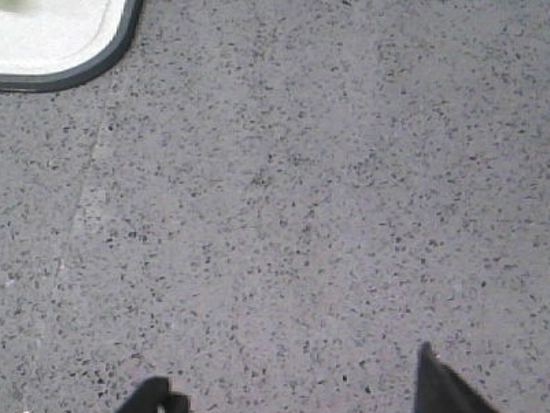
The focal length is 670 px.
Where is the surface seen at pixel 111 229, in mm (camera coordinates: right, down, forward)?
(-75, 11, 311)

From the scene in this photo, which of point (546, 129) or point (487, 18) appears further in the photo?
point (487, 18)

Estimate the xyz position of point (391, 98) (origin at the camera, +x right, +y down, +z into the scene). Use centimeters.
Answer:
(6.0, -5.6, 35.0)

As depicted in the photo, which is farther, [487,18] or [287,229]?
[487,18]

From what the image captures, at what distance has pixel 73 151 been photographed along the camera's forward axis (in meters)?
0.34

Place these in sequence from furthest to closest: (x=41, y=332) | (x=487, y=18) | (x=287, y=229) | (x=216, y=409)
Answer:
(x=487, y=18) → (x=287, y=229) → (x=41, y=332) → (x=216, y=409)

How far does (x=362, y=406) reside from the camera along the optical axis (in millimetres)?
260

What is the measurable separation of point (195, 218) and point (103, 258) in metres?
0.04

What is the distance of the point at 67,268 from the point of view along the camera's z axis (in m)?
0.30

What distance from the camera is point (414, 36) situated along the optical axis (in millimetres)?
374

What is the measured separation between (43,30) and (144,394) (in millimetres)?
319

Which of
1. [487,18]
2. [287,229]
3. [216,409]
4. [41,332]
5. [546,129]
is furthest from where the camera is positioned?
[487,18]

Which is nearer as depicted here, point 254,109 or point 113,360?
point 113,360

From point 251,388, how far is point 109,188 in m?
0.12

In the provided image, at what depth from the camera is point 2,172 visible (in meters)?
0.33

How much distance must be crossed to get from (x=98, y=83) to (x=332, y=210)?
147mm

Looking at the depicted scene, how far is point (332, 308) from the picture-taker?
28.4 centimetres

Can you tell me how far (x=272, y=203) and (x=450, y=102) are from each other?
0.11 m

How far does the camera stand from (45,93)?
1.181 ft

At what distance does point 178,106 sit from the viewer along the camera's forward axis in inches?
13.86

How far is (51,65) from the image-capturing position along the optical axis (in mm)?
361

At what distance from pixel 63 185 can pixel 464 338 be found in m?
0.20

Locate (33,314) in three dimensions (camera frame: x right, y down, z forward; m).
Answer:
(-0.103, 0.046, 0.288)
